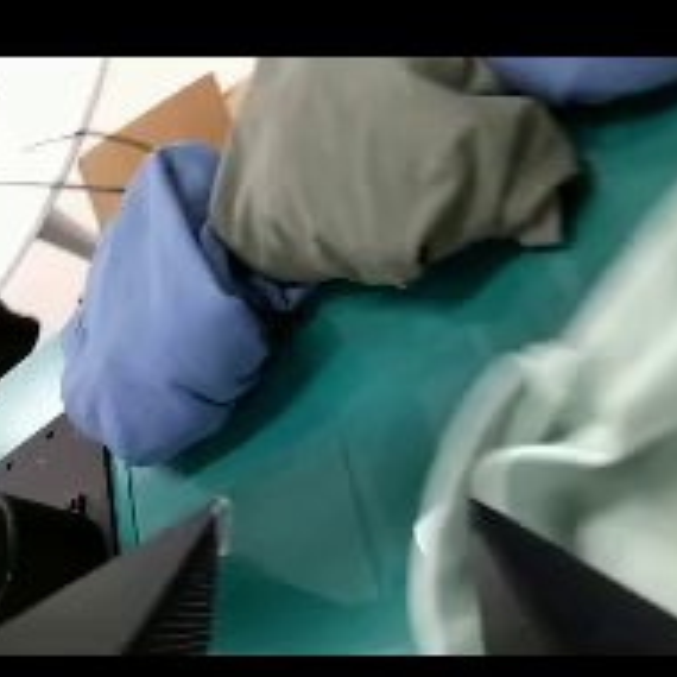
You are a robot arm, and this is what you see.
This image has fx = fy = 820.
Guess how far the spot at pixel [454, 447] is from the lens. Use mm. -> 394 millimetres
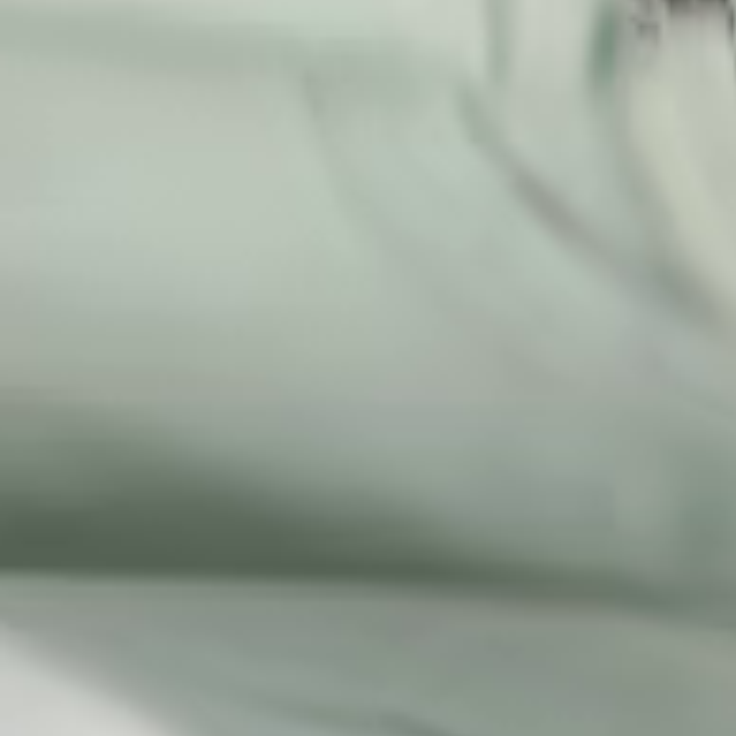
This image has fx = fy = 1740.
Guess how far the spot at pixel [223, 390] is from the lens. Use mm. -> 312 millimetres
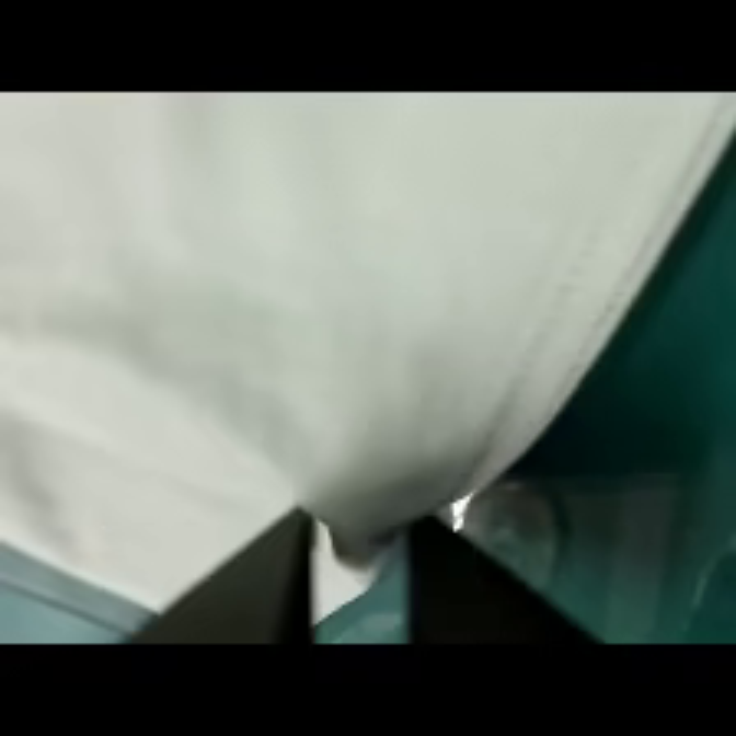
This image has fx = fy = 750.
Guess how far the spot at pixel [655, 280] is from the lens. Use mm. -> 109 millimetres
